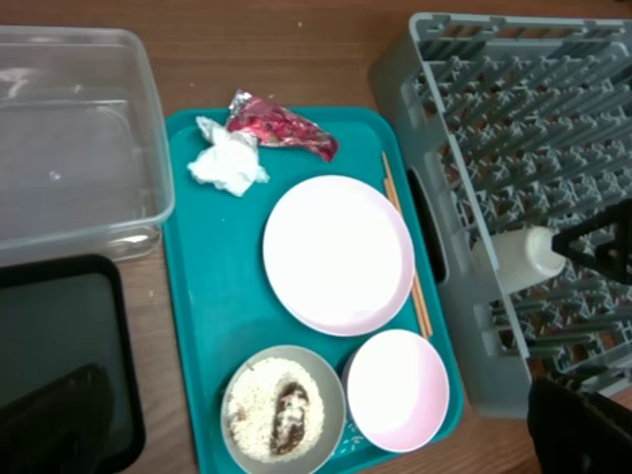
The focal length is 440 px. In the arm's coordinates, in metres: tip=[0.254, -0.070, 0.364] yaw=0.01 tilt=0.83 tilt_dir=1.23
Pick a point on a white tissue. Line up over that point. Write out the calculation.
White tissue: pixel (223, 166)
Where the gripper would land: (185, 374)
Gap right in the image ≈ 0.015 m
Gap up in the image ≈ 0.213 m
Image right, in the arm's axes = (cos(yaw), sin(yaw)) = (cos(0.01), sin(0.01)) = (1.000, 0.010)
Image up, in the arm's axes = (-sin(yaw), cos(yaw)) = (-0.010, 1.000)
Move = gap right * image right + gap up * image up = 0.015 * (1.000, 0.010) + 0.213 * (-0.010, 1.000) = (0.013, 0.213) m
New position = tip + move = (0.254, -0.070) + (0.013, 0.213) = (0.267, 0.143) m
Length of the move = sqrt(0.013^2 + 0.213^2) = 0.213 m
Lined up before the move (within 0.02 m)? 0.213 >= 0.02, so no
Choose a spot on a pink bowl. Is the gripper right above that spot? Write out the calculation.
Pink bowl: pixel (397, 387)
Where the gripper would land: (185, 374)
Gap right in the image ≈ 0.225 m
Gap up in the image ≈ -0.010 m
Image right, in the arm's axes = (cos(yaw), sin(yaw)) = (cos(0.01), sin(0.01)) = (1.000, 0.010)
Image up, in the arm's axes = (-sin(yaw), cos(yaw)) = (-0.010, 1.000)
Move = gap right * image right + gap up * image up = 0.225 * (1.000, 0.010) + (-0.010) * (-0.010, 1.000) = (0.225, -0.008) m
New position = tip + move = (0.254, -0.070) + (0.225, -0.008) = (0.479, -0.078) m
Length of the move = sqrt(0.225^2 + (-0.008)^2) = 0.225 m
Lined up (within 0.02 m)? 0.225 >= 0.02, so no
